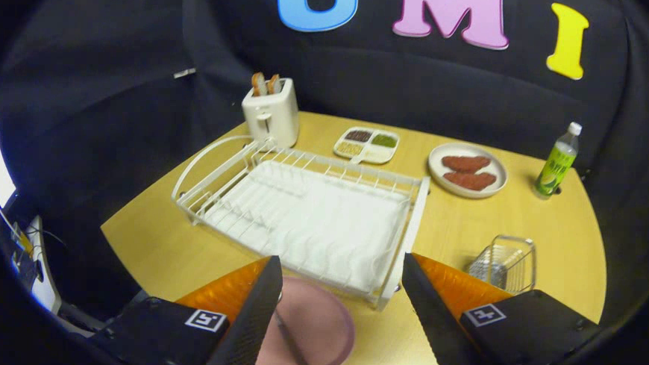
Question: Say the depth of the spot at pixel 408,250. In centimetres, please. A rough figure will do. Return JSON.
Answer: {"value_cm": 25}

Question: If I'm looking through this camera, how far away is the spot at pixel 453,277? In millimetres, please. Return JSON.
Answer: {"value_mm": 106}

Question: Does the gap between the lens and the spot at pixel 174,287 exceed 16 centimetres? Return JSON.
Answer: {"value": true}

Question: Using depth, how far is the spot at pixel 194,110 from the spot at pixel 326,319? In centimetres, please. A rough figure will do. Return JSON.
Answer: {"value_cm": 99}

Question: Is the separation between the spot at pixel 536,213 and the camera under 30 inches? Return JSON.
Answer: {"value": true}

